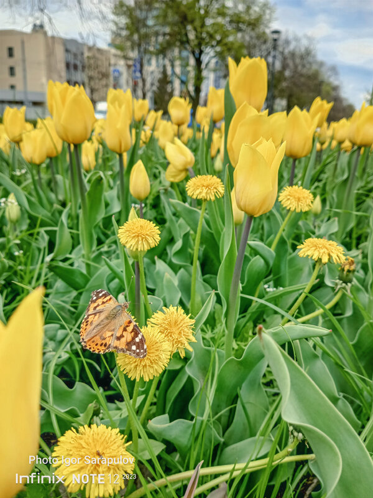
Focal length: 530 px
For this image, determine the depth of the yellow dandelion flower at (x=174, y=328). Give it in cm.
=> 38 centimetres, roughly.
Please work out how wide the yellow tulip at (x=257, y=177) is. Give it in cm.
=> Probably around 3 centimetres.
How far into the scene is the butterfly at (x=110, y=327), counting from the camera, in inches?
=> Its depth is about 14 inches.
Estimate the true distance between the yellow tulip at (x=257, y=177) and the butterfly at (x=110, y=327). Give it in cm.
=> About 16 centimetres apart.
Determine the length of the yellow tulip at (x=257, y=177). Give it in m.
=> 0.06 metres or so.
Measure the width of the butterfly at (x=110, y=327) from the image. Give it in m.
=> Around 0.05 metres across.
